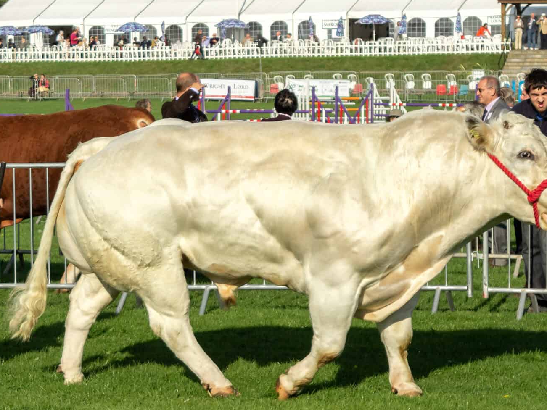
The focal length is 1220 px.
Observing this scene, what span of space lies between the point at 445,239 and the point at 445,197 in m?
0.29

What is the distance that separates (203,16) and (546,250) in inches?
2324

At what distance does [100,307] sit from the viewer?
8656mm

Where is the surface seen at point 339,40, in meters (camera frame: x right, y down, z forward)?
(3.50, -8.72, 64.27)

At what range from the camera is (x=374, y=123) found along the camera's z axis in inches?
314

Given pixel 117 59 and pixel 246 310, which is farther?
pixel 117 59

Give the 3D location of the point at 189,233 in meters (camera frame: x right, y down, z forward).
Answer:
(-0.53, 0.18, 7.79)

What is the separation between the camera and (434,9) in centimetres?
6400

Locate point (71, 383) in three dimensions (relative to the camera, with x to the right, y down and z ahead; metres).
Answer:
(-1.41, 1.25, 8.57)

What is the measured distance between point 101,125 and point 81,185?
5.71 metres

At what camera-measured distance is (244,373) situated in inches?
350

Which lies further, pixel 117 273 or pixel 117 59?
pixel 117 59

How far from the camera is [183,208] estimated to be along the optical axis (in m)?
7.69

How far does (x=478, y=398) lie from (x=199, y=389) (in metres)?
1.90

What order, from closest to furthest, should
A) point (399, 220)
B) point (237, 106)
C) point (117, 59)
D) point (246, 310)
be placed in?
point (399, 220) < point (246, 310) < point (237, 106) < point (117, 59)

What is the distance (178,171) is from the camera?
7.69 metres

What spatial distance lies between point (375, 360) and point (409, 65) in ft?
166

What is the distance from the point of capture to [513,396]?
318 inches

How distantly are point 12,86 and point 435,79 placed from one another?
18.7m

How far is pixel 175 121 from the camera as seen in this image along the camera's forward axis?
27.5 ft

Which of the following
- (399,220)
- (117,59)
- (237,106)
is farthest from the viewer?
(117,59)

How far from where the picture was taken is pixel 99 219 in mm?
7833

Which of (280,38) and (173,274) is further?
(280,38)
